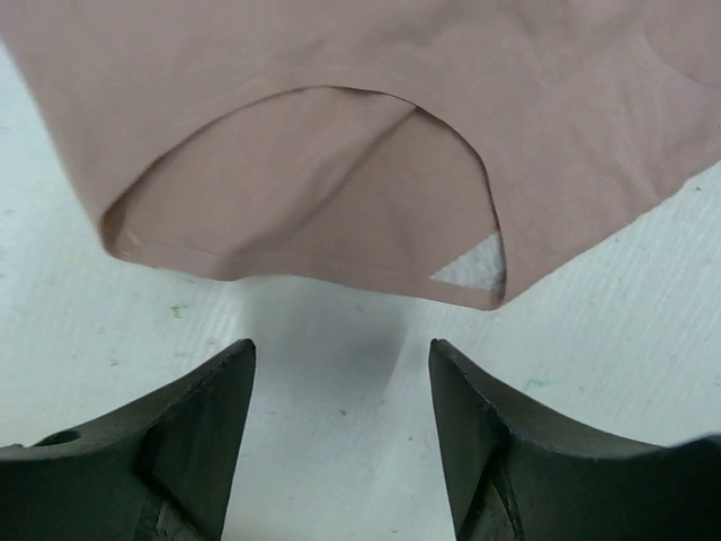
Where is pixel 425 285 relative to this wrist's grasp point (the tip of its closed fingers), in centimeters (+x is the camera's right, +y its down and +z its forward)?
(3.1, -2.0, 2.4)

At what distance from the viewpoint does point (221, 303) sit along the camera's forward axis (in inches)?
6.59

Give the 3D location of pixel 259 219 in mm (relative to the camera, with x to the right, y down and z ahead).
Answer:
(-40, -20, 163)

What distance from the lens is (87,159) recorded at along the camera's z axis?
15.5 centimetres

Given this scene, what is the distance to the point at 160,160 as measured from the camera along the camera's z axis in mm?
157

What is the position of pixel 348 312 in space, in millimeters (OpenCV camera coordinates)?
(-7, 15, 172)

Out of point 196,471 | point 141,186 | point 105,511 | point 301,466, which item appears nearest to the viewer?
point 105,511

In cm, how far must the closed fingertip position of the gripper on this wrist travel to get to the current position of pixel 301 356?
3.2

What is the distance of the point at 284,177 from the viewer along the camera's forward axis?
0.531 feet

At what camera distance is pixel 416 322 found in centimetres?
17.5

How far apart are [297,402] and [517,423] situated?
114 mm

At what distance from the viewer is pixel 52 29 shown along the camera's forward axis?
0.486ft

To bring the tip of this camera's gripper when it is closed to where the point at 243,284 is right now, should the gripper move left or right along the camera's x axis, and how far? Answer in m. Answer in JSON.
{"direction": "left", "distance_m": 0.039}

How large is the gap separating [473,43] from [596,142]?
2.39 inches

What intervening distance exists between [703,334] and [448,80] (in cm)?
15.2

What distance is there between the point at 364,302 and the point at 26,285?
126 millimetres

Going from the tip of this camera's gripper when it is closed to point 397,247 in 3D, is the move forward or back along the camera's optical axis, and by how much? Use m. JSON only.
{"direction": "forward", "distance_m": 0.021}

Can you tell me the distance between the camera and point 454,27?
0.517 ft

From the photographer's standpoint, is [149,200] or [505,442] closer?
[505,442]

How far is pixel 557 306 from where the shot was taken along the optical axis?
0.178 metres

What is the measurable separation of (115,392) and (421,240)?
133mm

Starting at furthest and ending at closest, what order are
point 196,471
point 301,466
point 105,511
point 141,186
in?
point 301,466 → point 141,186 → point 196,471 → point 105,511

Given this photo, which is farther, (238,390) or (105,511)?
(238,390)

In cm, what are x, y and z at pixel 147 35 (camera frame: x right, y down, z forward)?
(-7.7, -8.3, 15.1)

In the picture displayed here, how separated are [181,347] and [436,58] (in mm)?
145

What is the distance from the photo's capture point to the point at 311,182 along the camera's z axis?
0.534 ft

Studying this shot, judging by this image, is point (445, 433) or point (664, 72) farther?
point (664, 72)
